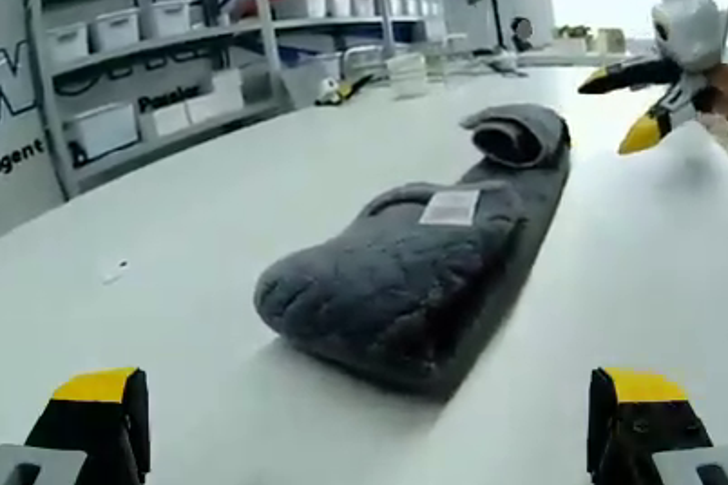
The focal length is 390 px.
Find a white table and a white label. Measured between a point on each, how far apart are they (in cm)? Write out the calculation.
White table: at (142, 317), depth ≈ 25.7 cm
White label: at (450, 207), depth ≈ 22.6 cm
Offset in the image plane ≈ 24.2 cm
Depth offset = 25.7 − 22.6 = 3.1 cm
Distance = √(offset in the image plane² + depth offset²) = √(24.2² + 3.1²) = 24.4 cm
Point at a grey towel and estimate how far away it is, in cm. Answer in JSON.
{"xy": [413, 263], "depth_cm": 18.0}
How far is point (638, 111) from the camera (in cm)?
61.4
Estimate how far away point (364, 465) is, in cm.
13.2
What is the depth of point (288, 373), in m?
0.191
